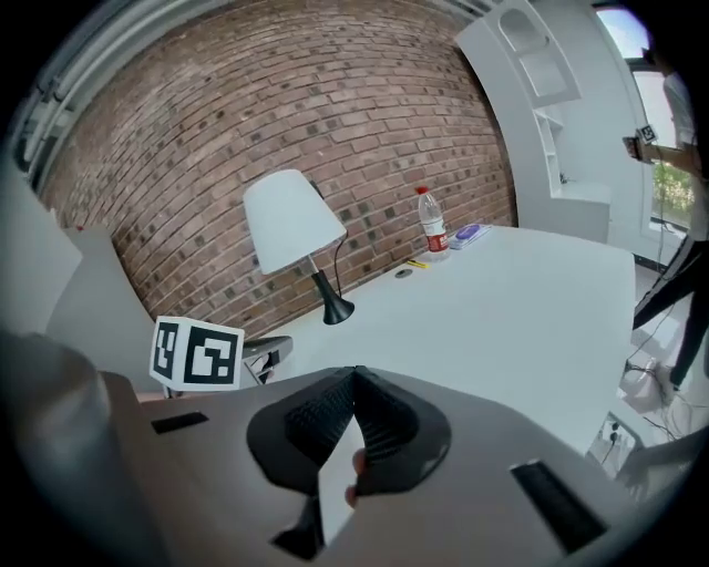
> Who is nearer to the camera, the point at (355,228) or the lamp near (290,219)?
The lamp near (290,219)
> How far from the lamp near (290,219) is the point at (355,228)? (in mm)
394 mm
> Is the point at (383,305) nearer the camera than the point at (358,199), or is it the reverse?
The point at (383,305)
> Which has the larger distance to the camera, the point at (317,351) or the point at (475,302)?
The point at (317,351)
